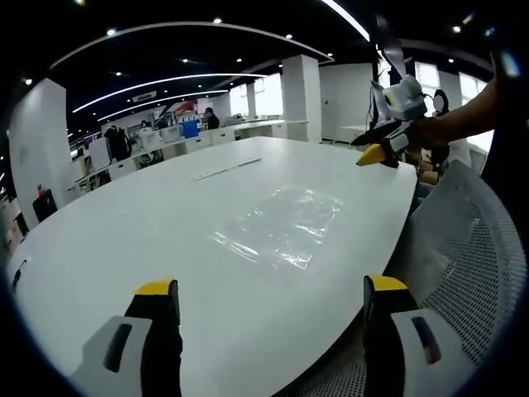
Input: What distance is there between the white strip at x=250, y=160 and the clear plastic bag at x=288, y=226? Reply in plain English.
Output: The segment joining the white strip at x=250, y=160 and the clear plastic bag at x=288, y=226 has a length of 19.3 in.
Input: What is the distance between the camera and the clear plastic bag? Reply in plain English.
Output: The clear plastic bag is at a depth of 12.6 in.
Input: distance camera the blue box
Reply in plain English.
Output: The blue box lies at roughly 100.1 in from the camera.
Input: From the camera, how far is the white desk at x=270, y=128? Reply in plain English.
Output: The range from the camera to the white desk at x=270, y=128 is 133.9 in.
